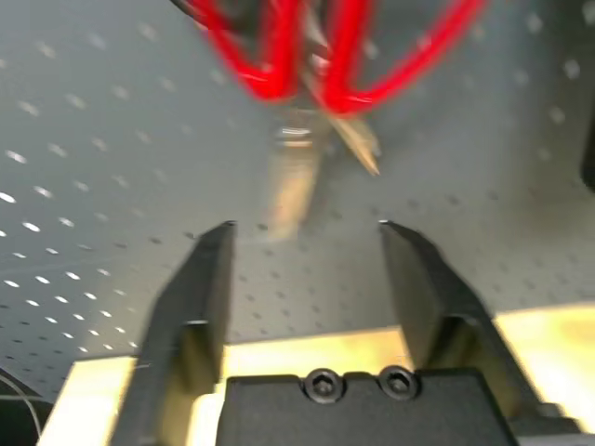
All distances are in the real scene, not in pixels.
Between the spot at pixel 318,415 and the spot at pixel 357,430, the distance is 7mm.
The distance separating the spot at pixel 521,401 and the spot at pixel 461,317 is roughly 22mm.
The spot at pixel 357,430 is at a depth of 63mm.
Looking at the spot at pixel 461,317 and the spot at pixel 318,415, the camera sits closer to the spot at pixel 318,415.
